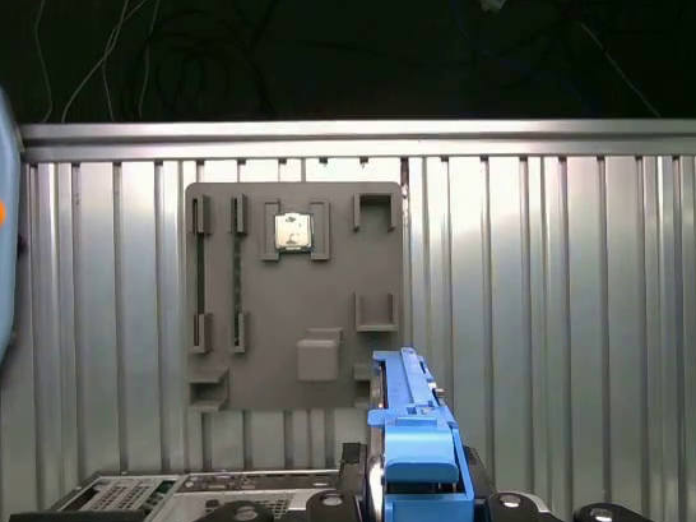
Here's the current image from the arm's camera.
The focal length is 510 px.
Numbering the items starting from the image's right edge, which gets number 1, the small chip at 291,229 or the disk at 412,448? Answer: the disk
If the disk at 412,448 gets picked up only if it is not closer to the camera than the small chip at 291,229, does the disk at 412,448 get picked up? Answer: no
Suppose I flip the picture like a mirror. Where does the small chip at 291,229 land relative to the disk at 412,448: left or right? Answer: right
Scanning this photo from bottom to top, which do you reach first, the small chip at 291,229 or the disk at 412,448? Answer: the disk
